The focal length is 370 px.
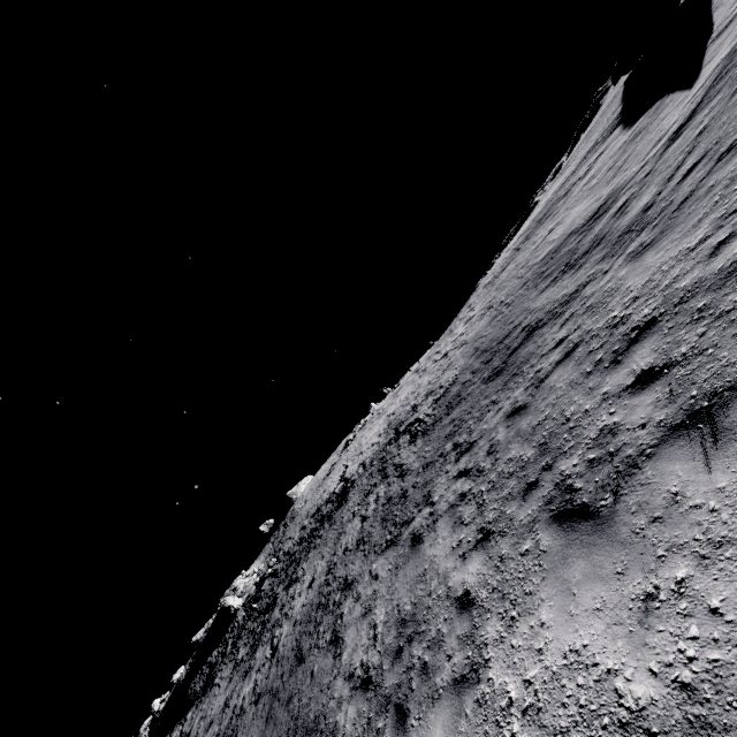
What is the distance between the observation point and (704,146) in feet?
24.3

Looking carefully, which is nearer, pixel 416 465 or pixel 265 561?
pixel 416 465

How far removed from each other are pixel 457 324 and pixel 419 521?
21580 mm

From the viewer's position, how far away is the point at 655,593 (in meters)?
2.87

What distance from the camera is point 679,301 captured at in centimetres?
480

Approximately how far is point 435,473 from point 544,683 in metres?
8.35

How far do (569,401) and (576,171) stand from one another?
2568cm

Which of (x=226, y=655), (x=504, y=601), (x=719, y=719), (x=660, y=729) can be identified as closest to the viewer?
(x=719, y=719)

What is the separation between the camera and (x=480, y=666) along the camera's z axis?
4.40 meters

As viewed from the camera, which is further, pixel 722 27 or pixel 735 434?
pixel 722 27

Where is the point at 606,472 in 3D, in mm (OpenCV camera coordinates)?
(2768, 1213, 4289)

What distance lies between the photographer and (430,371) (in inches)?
1016

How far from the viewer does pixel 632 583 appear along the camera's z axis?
3.12m

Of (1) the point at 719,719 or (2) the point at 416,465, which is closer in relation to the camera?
(1) the point at 719,719

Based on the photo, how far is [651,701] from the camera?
243cm

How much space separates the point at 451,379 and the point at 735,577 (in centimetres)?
1544

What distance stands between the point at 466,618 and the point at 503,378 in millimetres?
7238

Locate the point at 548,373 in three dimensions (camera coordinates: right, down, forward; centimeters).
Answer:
(382, 11, 782)

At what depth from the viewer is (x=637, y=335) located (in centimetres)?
530

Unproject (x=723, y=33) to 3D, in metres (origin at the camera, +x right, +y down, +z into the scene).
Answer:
(11.00, -10.35, 11.41)

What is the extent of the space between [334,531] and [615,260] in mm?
18661

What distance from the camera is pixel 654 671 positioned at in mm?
2520

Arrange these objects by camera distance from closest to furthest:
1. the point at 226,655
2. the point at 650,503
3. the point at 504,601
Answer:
the point at 650,503 < the point at 504,601 < the point at 226,655
